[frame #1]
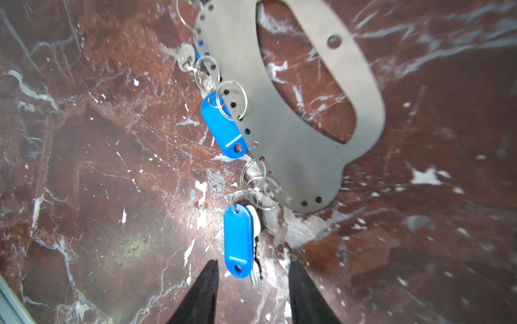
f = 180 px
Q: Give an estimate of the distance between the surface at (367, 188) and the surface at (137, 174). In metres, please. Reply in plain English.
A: ~0.178 m
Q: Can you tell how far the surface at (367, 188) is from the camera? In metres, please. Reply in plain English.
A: Roughly 0.109 m.
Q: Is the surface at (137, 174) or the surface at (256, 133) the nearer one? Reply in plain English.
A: It looks like the surface at (256, 133) is nearer.
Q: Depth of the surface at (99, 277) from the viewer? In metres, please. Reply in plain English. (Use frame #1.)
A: I'd say 0.173 m.
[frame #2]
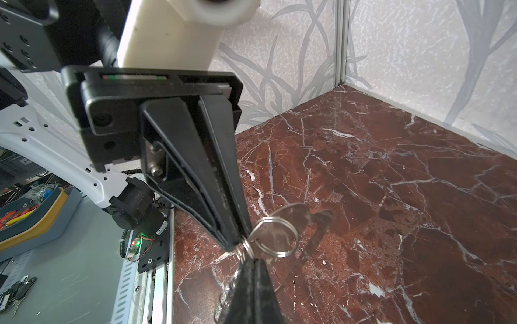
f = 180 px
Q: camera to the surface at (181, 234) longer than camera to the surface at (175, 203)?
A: Yes
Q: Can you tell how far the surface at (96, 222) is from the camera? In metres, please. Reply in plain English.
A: About 0.564 m.
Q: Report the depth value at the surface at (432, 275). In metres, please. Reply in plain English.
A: Roughly 0.273 m.
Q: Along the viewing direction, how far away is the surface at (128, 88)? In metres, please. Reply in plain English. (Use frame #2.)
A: About 0.089 m from the camera.
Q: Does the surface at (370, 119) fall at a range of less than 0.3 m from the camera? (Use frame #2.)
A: No
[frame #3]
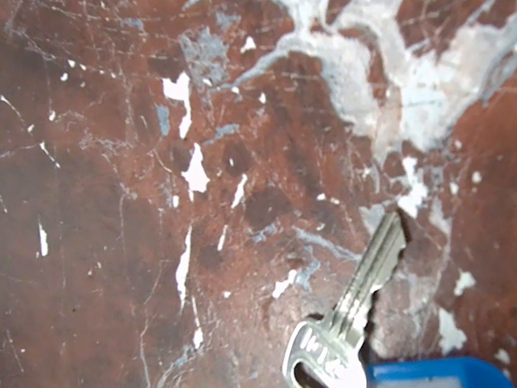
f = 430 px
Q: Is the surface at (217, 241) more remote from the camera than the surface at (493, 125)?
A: Yes
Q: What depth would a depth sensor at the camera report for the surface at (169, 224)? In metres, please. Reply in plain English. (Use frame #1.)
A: Estimated at 0.149 m.
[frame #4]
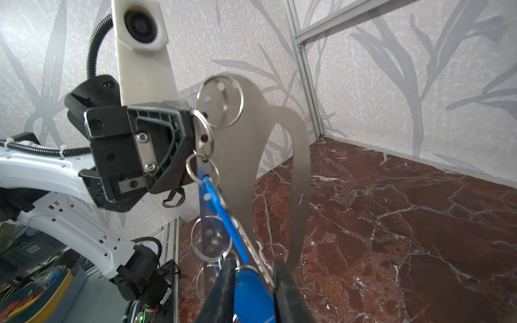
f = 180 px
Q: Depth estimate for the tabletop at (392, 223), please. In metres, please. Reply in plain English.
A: Around 0.387 m.
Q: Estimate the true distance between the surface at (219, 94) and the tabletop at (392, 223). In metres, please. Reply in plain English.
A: Roughly 0.460 m in a straight line.
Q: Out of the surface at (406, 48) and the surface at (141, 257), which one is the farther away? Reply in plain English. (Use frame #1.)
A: The surface at (141, 257).
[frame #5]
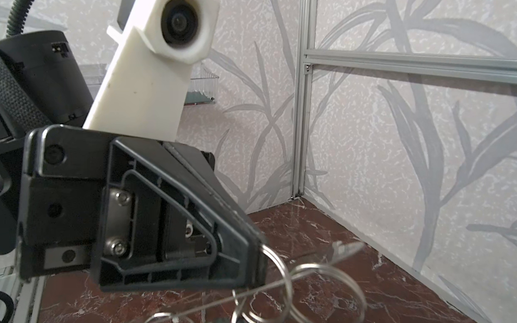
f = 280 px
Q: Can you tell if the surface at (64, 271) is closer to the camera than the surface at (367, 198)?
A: Yes
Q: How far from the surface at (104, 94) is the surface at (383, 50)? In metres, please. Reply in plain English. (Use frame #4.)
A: They're about 0.616 m apart.
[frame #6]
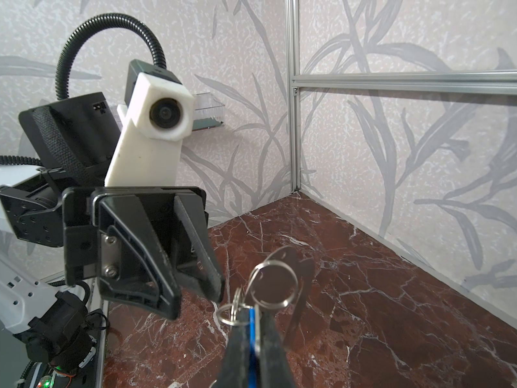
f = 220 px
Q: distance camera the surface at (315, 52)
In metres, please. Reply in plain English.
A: I'd estimate 0.678 m.
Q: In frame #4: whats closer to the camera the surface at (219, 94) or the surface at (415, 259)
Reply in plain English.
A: Pretty sure it's the surface at (219, 94).
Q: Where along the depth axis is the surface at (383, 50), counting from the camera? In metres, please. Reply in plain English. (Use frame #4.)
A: 0.480 m, roughly.
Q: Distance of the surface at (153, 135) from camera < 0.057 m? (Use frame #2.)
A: No
